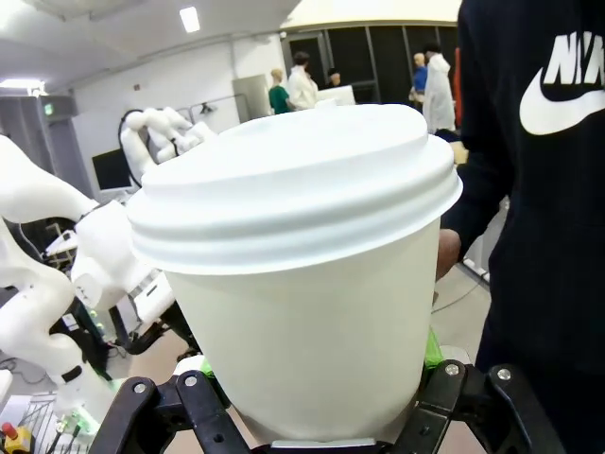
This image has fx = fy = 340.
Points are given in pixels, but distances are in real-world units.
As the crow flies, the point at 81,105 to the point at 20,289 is 630 centimetres.
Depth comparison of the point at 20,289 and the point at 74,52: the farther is the point at 74,52.
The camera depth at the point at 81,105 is 516 centimetres.
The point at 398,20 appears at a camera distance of 551 centimetres.
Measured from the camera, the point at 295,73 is 392 centimetres away.
